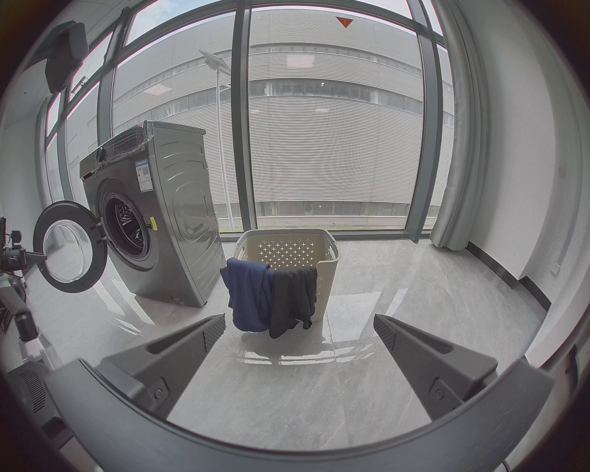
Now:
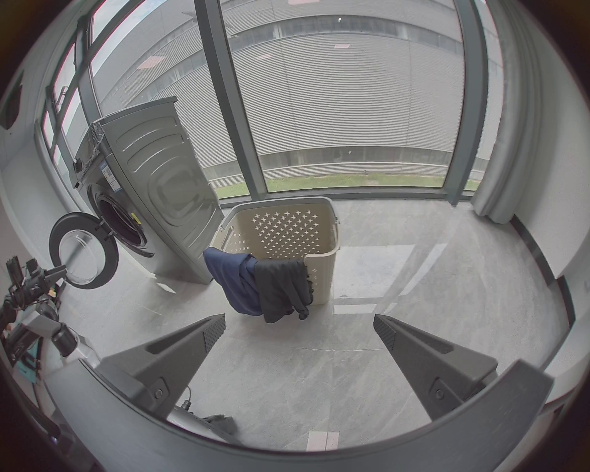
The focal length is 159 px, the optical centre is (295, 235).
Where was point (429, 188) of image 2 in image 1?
[393, 230]
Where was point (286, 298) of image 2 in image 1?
[295, 307]
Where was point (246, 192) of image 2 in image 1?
[240, 230]
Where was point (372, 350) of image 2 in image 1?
[370, 353]
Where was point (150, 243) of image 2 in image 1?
[154, 253]
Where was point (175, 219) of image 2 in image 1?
[187, 235]
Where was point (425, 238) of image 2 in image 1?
[395, 267]
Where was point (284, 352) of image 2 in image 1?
[289, 366]
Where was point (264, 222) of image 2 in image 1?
[269, 247]
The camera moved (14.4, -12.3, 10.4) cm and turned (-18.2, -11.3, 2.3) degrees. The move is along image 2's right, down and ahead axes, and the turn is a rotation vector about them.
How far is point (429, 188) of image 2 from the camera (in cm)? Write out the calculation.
In image 1: (393, 230)
Lens distortion: too large to triangulate
Estimated depth ≈ 99.8 cm
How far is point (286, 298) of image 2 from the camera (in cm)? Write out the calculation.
In image 1: (295, 307)
Lens distortion: small
Without the rotation = (295, 307) rotated by (18.2, 11.3, -2.3) degrees = (327, 252)
Shift in y = 252 - 298 = -46 px
Pixels from centre = 252 - 235 = 17 px
Depth = (focal length * move down - pixels from centre * move ahead) / shift = (159 * (-12.3) - 17 * 10.4) / (-46) = (-1955.7 - 176.8) / (-46) = -2132.5 / (-46) = 46.4 cm
